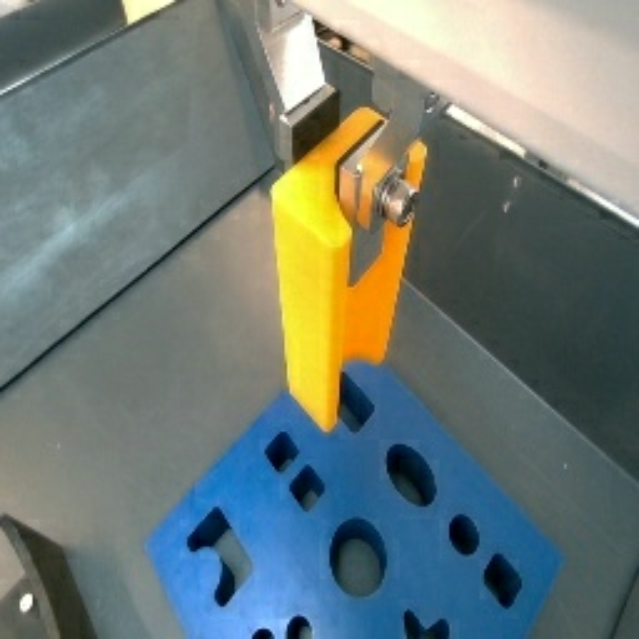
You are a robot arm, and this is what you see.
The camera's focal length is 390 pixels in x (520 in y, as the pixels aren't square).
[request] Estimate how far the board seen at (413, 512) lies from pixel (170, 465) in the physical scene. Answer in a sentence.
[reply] Pixel (170, 465) and the board seen at (413, 512) sit about 23.4 cm from each other.
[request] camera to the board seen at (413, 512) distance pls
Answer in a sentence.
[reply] Measured from the camera, the board seen at (413, 512) is 30.6 cm away.
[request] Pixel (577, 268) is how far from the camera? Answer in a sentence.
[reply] The z-distance from the camera to pixel (577, 268) is 32.2 cm.
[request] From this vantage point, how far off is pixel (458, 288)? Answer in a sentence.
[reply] Along the camera's viewing axis, pixel (458, 288) is 42.7 cm out.
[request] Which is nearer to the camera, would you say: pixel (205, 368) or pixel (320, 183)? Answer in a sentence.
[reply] Looking at pixel (205, 368) and pixel (320, 183), the camera sits closer to pixel (320, 183).
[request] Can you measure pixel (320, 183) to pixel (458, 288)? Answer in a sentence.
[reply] As the crow flies, pixel (320, 183) to pixel (458, 288) is 34.1 cm.
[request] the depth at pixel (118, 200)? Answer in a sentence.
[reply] Pixel (118, 200) appears at a camera distance of 48.4 cm.
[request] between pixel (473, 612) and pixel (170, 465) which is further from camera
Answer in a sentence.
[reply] Between pixel (473, 612) and pixel (170, 465), the greater distance from the camera belongs to pixel (170, 465).
